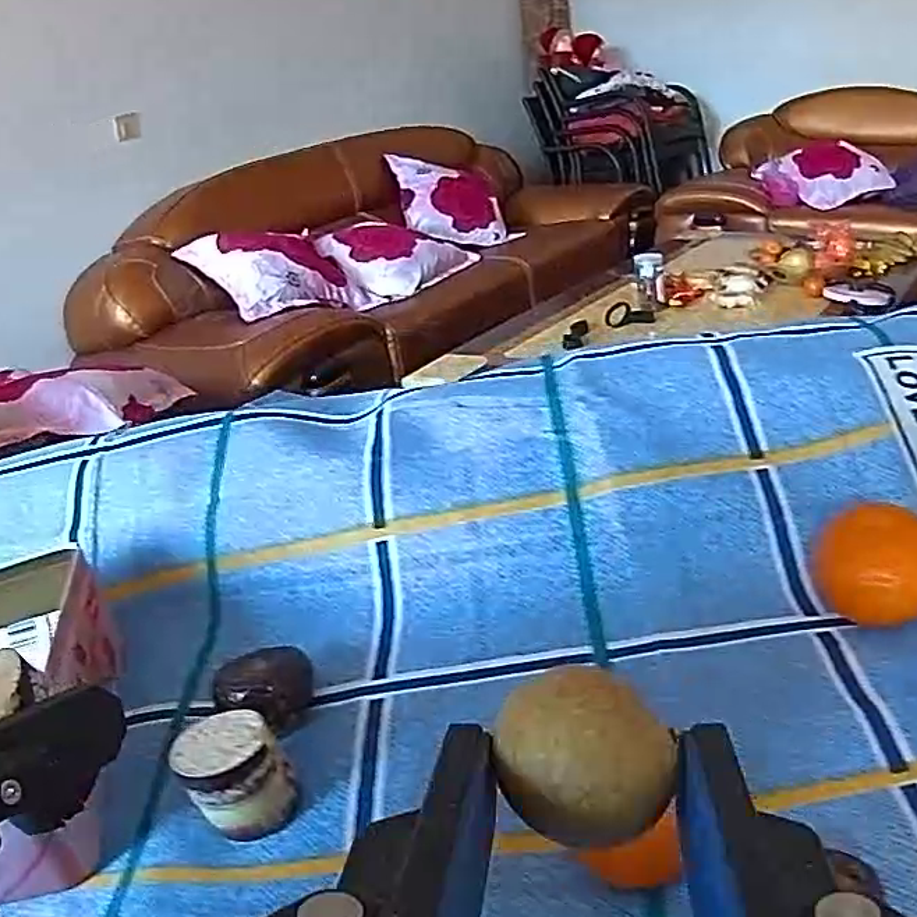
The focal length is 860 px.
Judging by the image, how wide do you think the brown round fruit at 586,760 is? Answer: 23 mm
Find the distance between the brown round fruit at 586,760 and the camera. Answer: 111 mm
